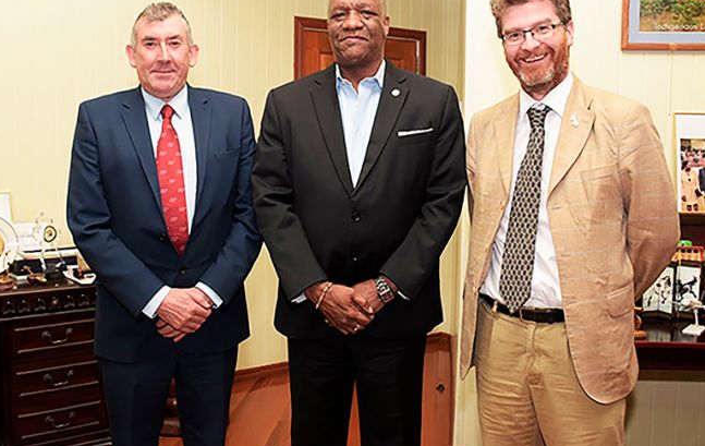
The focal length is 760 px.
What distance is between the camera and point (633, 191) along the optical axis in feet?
6.37

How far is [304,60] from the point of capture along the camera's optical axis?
460 centimetres

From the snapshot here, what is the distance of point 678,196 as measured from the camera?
290 centimetres

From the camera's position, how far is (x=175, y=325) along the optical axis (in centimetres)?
220

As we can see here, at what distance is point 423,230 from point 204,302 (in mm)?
673

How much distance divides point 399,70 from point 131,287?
1.02m

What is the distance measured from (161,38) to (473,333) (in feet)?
4.05

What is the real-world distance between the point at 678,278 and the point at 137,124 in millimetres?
2029

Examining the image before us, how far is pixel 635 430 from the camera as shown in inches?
123

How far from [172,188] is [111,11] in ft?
6.59

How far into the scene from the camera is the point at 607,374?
194cm

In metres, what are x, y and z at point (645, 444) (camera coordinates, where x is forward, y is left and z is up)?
(3.14, -1.21, -0.91)

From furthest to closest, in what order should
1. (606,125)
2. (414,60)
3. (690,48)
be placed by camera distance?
(414,60)
(690,48)
(606,125)

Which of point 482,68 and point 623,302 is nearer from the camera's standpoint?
point 623,302

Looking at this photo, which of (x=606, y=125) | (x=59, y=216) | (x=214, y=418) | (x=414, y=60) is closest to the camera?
(x=606, y=125)

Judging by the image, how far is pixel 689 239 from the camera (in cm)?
298

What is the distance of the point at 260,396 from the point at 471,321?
7.81 feet

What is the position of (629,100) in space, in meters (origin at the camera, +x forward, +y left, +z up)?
(1.96, -0.72, 0.32)

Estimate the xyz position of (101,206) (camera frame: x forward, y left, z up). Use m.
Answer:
(2.22, 0.73, 0.05)

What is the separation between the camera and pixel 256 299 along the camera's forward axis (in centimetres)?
458

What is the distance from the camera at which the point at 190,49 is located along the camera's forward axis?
7.51 feet

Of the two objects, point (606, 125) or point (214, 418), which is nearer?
point (606, 125)
